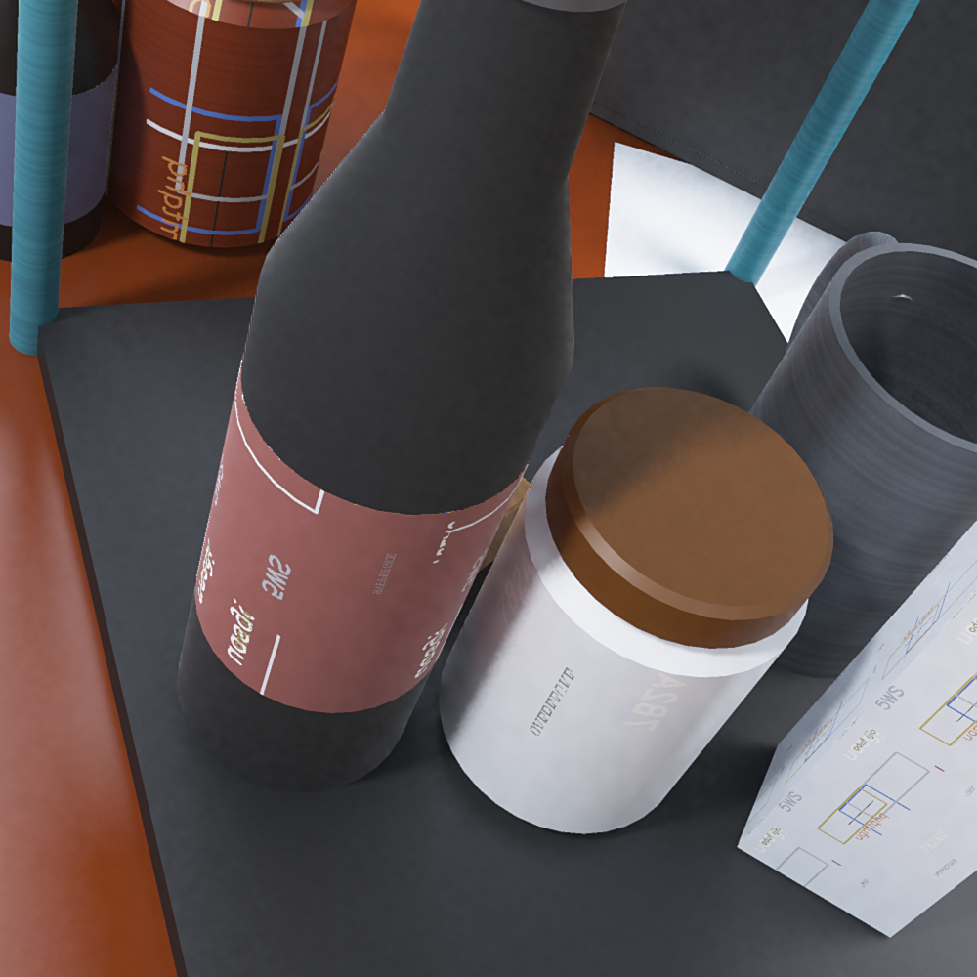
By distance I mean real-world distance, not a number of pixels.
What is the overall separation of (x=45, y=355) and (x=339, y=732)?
0.513 ft

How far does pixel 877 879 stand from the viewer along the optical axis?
360 mm

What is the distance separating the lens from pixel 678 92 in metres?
0.55

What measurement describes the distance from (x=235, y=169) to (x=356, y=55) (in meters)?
0.14

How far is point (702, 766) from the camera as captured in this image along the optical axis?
391 mm

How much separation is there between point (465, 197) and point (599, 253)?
310 millimetres

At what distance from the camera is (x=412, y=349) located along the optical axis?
241 mm

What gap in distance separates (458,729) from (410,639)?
0.194ft

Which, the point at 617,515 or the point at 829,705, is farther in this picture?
the point at 829,705

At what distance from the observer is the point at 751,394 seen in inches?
19.19

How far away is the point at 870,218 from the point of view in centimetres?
56.0

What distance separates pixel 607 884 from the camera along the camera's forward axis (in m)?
0.36

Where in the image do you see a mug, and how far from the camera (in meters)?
(872, 441), 0.352 meters

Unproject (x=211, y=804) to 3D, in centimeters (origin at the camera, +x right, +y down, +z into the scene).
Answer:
(-6.6, 7.5, 34.6)

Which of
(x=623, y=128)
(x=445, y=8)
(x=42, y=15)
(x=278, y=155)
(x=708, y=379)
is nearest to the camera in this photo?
(x=445, y=8)

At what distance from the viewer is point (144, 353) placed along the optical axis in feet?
1.40

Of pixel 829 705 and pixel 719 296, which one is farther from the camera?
pixel 719 296

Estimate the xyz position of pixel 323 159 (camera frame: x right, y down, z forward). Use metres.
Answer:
(-0.059, -0.118, 0.522)
